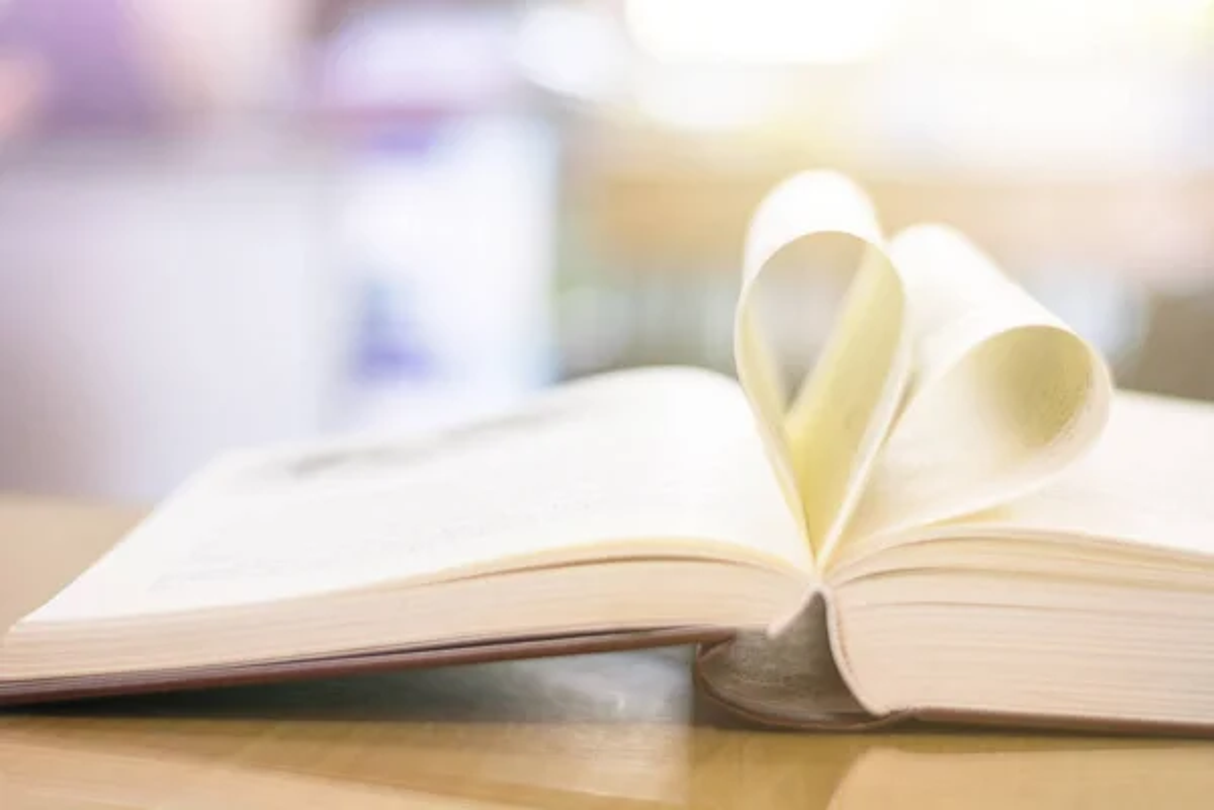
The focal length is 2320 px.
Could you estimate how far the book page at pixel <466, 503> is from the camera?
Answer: 41.4 cm
